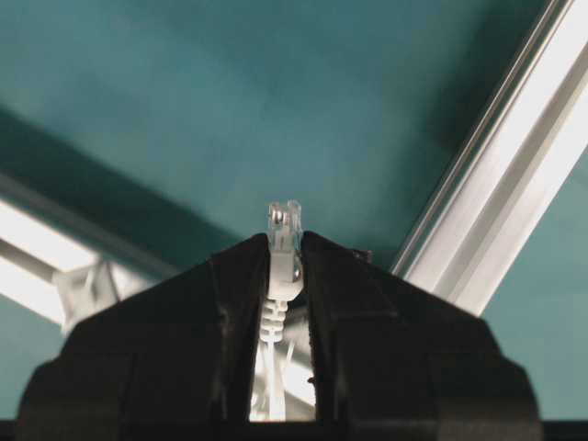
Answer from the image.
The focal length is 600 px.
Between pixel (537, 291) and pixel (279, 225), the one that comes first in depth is pixel (279, 225).
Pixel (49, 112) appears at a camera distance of 23.3 centimetres.
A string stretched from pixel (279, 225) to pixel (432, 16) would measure 11.2 centimetres.
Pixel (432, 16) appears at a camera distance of 21.9 centimetres.
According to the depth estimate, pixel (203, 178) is 23.2 centimetres from the camera.
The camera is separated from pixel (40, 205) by 22.5 centimetres.
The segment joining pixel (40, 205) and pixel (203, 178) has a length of 6.2 centimetres.
